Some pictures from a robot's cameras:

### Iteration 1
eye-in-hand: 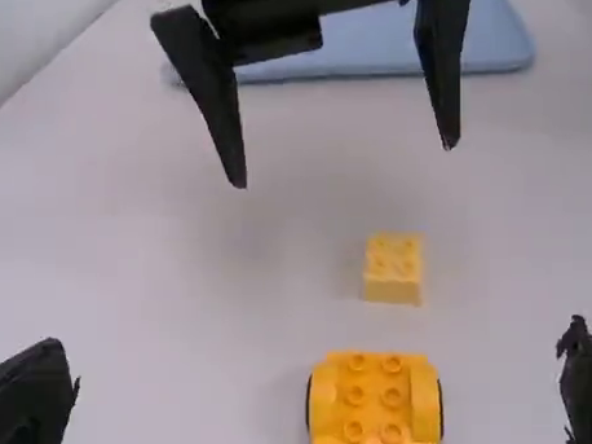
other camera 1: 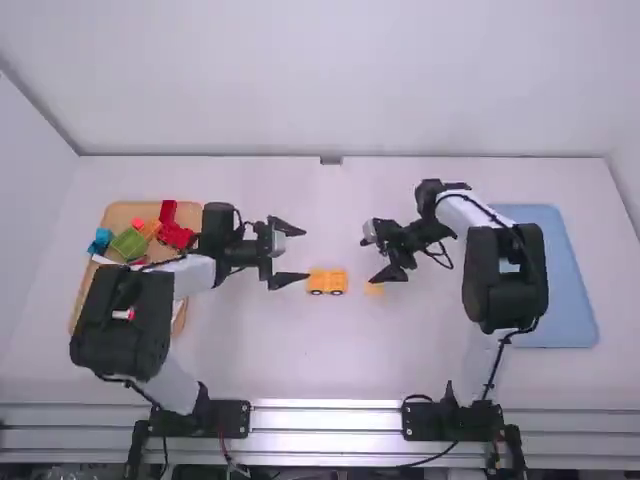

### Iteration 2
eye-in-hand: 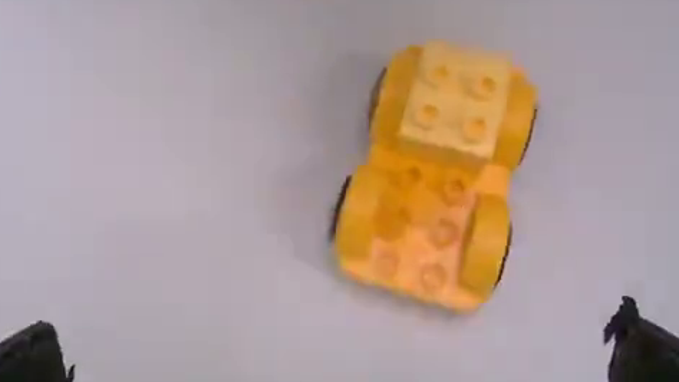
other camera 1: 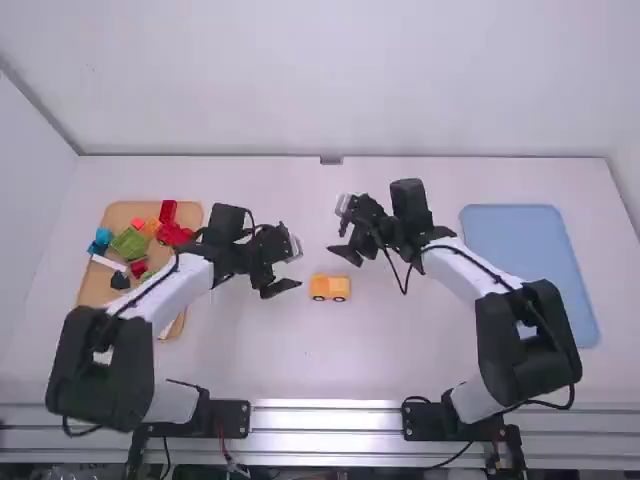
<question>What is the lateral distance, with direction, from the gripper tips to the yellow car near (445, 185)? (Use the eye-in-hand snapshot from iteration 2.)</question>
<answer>3.8 centimetres to the right.</answer>
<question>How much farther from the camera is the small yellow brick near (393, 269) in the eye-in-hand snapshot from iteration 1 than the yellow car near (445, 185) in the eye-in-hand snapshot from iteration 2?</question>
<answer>8.9 centimetres.</answer>
